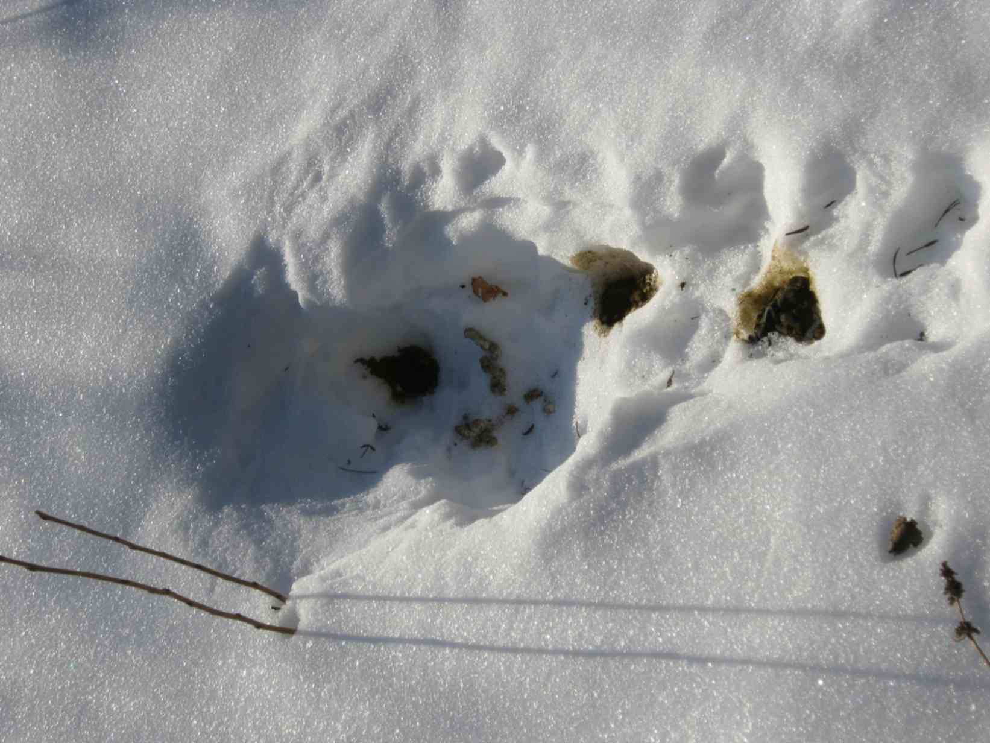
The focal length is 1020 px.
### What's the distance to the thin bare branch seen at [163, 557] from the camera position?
670 mm

